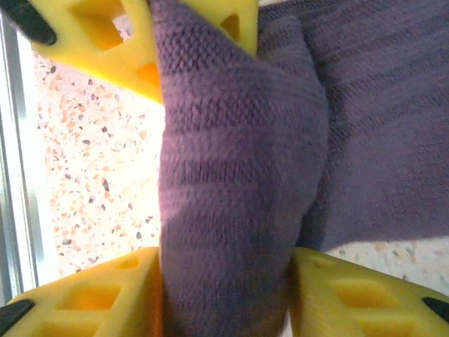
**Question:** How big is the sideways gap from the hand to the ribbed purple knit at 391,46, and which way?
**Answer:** 5.3 cm right

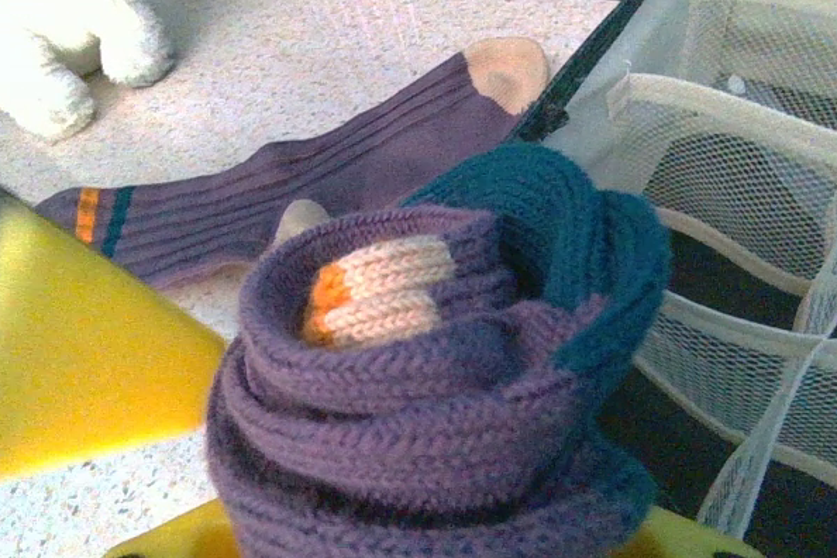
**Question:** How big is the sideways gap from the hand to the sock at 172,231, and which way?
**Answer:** 13.1 cm left

